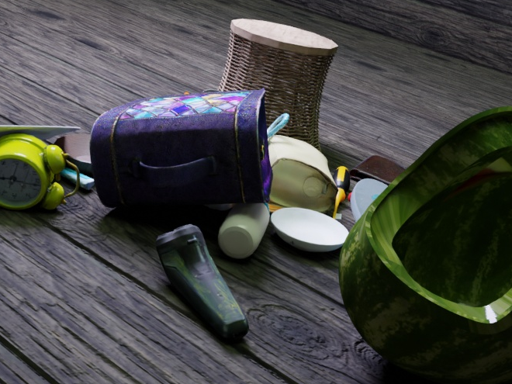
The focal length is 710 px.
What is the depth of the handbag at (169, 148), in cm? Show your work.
Edge pixels: (90, 155), (268, 145)
Actual span across the view ≈ 22.4 cm
Apparent span = √((268 − 90)² + (155 − 145)²) = 178 px
Distance from the camera = focal length × actual span ÷ apparent span = 710 × 22.4 ÷ 178 = 89.3 cm
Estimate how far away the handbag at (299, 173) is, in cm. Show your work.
Edge pixels: (303, 141), (303, 208)
Actual span across the view ≈ 9.9 cm
Apparent span = 208 − 141 = 67 px
Distance from the camera = focal length × actual span ÷ apparent span = 710 × 9.9 ÷ 67 = 104.9 cm
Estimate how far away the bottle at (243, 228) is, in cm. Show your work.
Edge pixels: (243, 203), (243, 259)
Actual span across the view ≈ 7.0 cm
Apparent span = 259 − 203 = 56 px
Distance from the camera = focal length × actual span ÷ apparent span = 710 × 7.0 ÷ 56 = 88.8 cm
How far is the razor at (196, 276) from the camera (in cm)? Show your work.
Edge pixels: (173, 229), (231, 341)
Actual span across the view ≈ 12.8 cm
Apparent span = √((231 − 173)² + (341 − 229)²) = 126 px
Distance from the camera = focal length × actual span ÷ apparent span = 710 × 12.8 ÷ 126 = 72.1 cm
